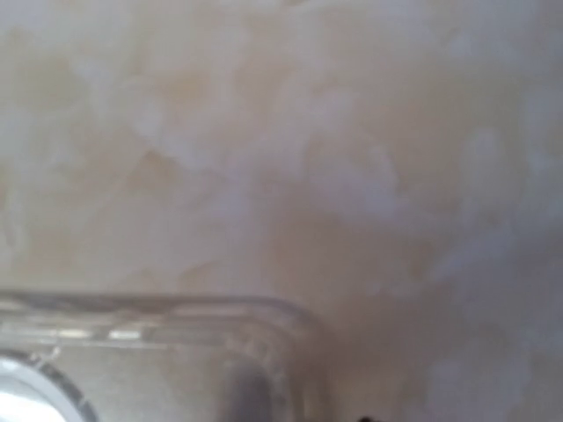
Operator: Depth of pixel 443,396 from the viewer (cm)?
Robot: around 10.1 centimetres
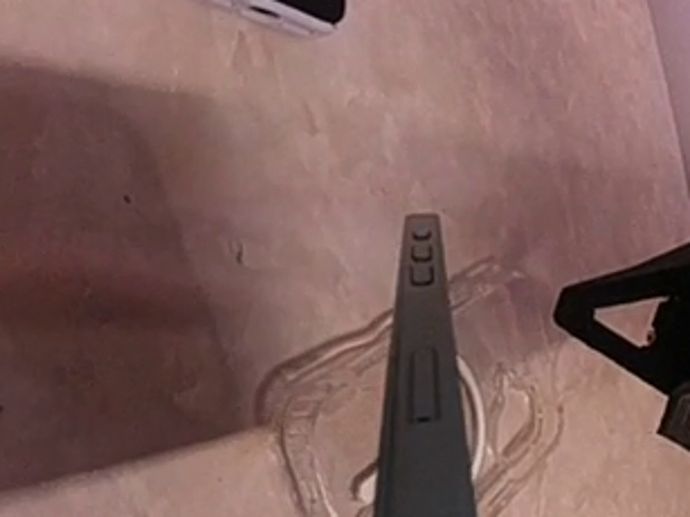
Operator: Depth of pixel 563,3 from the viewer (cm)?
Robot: around 45.3 centimetres
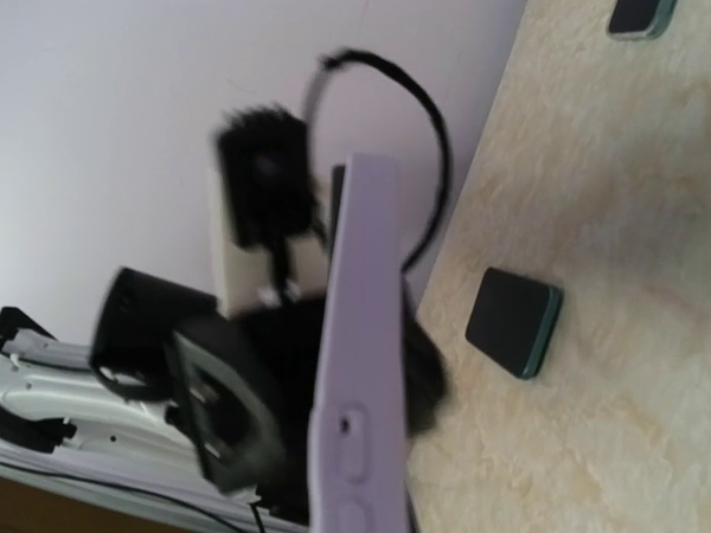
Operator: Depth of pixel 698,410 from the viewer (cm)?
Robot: around 25.4 centimetres
